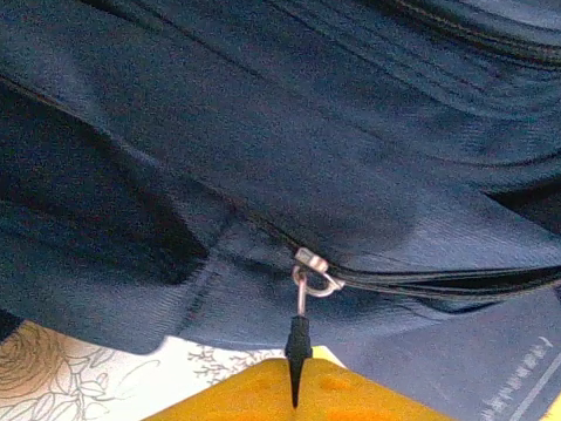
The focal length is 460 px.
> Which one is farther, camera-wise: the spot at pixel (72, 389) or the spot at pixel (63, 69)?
the spot at pixel (72, 389)
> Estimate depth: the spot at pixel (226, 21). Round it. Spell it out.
fifteen centimetres
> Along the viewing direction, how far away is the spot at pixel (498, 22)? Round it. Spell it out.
fifteen centimetres
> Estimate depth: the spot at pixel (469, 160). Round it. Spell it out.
fifteen centimetres
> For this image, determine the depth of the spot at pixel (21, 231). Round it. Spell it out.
fourteen centimetres
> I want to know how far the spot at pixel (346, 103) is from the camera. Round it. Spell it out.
fifteen centimetres
